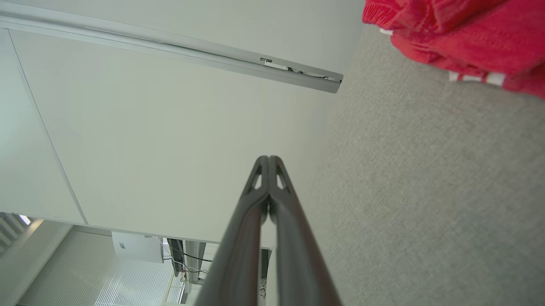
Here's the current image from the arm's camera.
Q1. Quick one: depth of the surface at (x=475, y=265) in centimetres?
A1. 11.2 cm

Q2. Would the surface at (x=359, y=234) be more than 10 cm from the camera in this shot? (Y/N)
A2. Y

Q3. How far is the surface at (x=159, y=33) from where the picture was taken in centimetres?
A3. 58.0 cm

